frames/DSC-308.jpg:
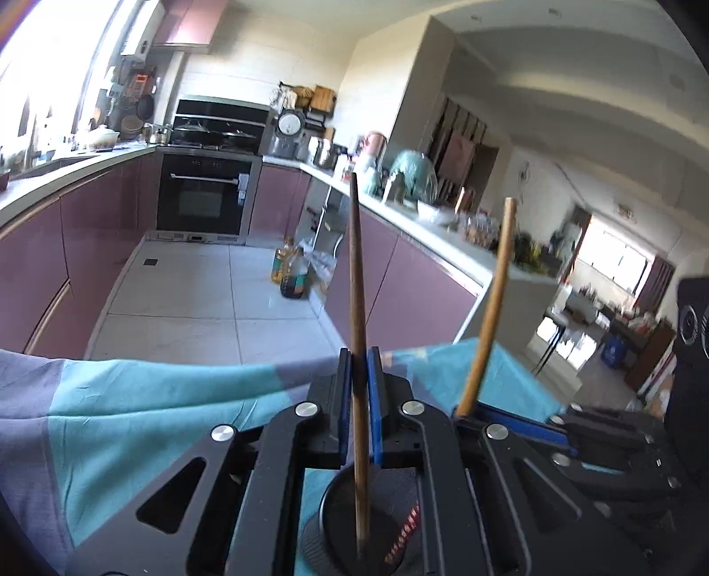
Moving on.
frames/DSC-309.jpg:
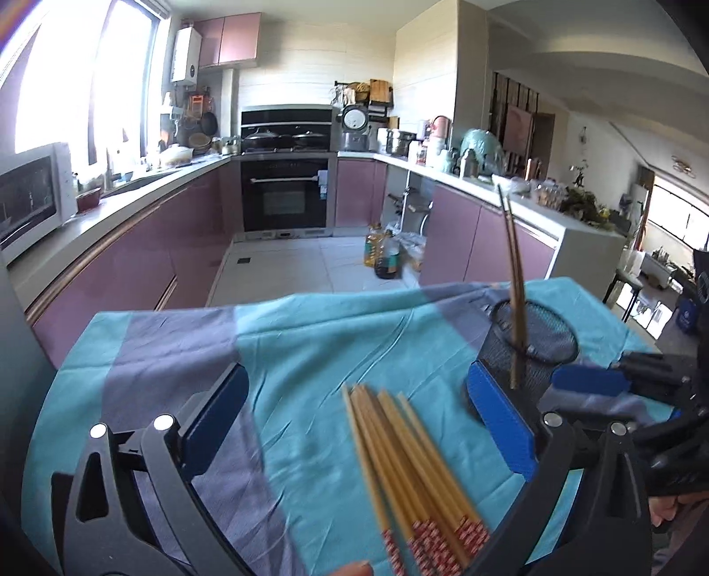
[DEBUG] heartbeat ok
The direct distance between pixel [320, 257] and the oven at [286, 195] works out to 0.656 metres.
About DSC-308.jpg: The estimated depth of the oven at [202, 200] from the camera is 1.896 metres.
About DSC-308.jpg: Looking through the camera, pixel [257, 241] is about 2.309 metres away.
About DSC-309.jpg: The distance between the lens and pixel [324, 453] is 0.185 metres.
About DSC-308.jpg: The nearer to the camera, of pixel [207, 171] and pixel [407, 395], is pixel [407, 395].
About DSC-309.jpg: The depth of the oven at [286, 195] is 2.262 metres.
